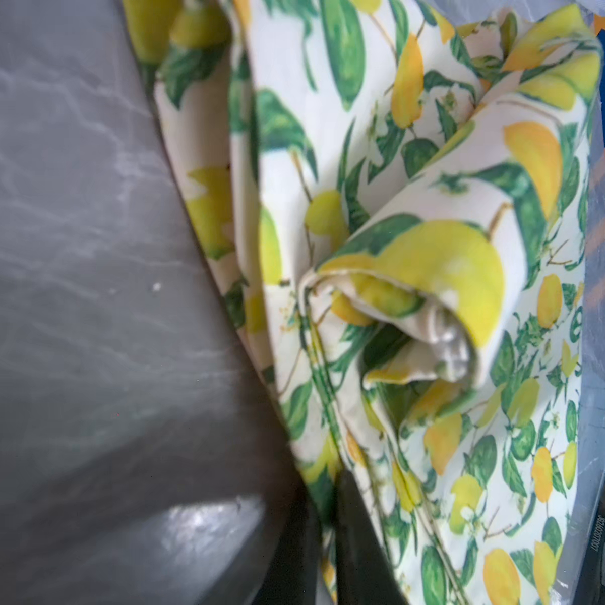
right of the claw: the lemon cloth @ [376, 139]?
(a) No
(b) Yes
b
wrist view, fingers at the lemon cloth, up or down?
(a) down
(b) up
b
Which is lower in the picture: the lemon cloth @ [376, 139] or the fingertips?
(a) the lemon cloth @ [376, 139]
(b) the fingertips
b
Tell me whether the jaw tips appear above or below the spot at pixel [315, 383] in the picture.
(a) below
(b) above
a
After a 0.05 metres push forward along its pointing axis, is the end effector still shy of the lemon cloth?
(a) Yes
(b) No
b
